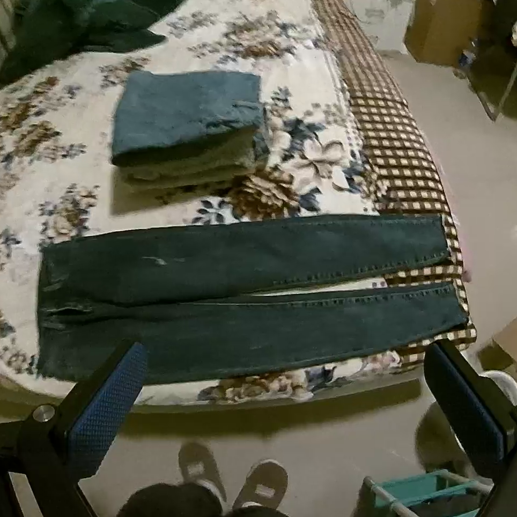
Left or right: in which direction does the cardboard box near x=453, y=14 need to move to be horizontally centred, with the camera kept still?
left
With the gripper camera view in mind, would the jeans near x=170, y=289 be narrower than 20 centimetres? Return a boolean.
false
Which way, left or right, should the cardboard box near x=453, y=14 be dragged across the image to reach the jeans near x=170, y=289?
left
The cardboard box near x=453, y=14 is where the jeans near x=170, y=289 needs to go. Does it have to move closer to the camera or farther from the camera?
farther
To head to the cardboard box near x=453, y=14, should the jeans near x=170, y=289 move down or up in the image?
up
